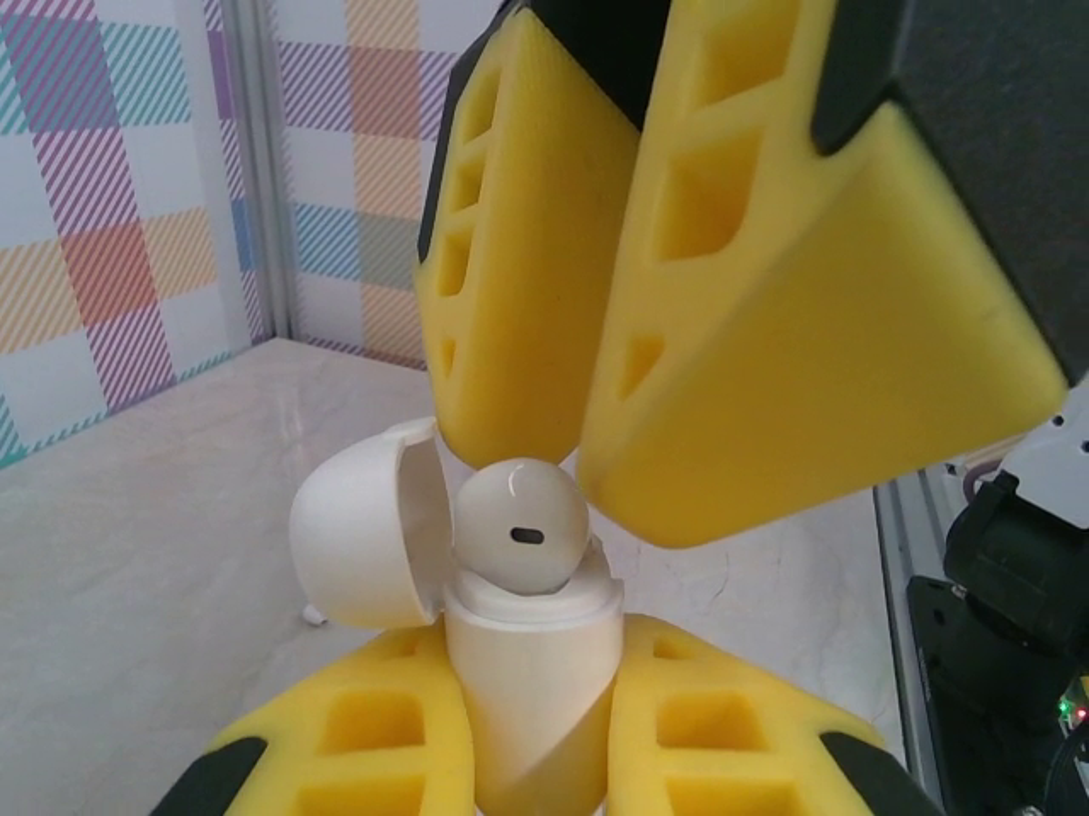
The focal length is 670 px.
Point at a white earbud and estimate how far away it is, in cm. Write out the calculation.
Location: (519, 510)
Opposite edges: (522, 459), (522, 594)
Apparent size = 594 - 459 = 135 px
Physical size ≈ 1.4 cm
Depth = focal length * physical size / apparent size = 670 * 1.4 / 135 = 6.9 cm
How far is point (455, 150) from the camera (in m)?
0.101
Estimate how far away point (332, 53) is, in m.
0.728
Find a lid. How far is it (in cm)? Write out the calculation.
Location: (371, 556)
Opposite edges: (359, 442), (383, 628)
Apparent size = sqrt((383 - 359)^2 + (628 - 442)^2) = 188 px
Physical size ≈ 2.0 cm
Depth = focal length * physical size / apparent size = 670 * 2.0 / 188 = 7.1 cm
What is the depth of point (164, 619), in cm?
42.8
